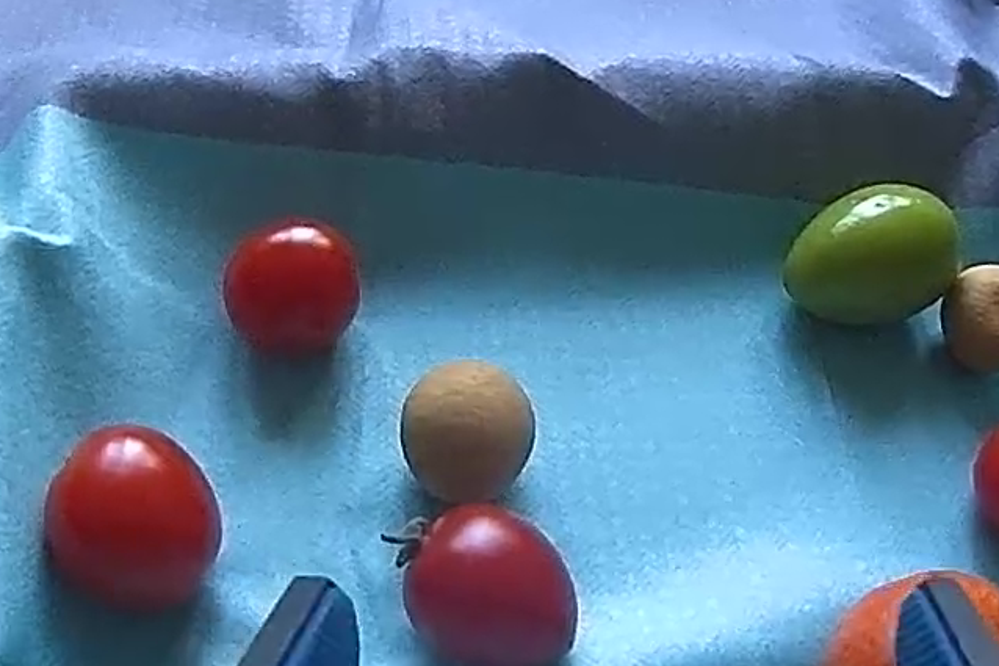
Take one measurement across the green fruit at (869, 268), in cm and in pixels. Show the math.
Real size ≈ 3.3 cm
Edge pixels: (869, 187), (869, 325)
Size in pixels = 325 - 187 = 138 px
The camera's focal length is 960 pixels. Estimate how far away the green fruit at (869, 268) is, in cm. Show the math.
Distance = focal length × real size / size in pixels = 960 × 3.3 / 138 = 23.0 cm
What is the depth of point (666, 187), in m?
0.230
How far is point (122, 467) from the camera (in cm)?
14.2
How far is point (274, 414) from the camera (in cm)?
18.4
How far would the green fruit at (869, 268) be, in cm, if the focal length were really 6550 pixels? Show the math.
Distance = focal length × real size / size in pixels = 6550 × 3.3 / 138 = 156.6 cm
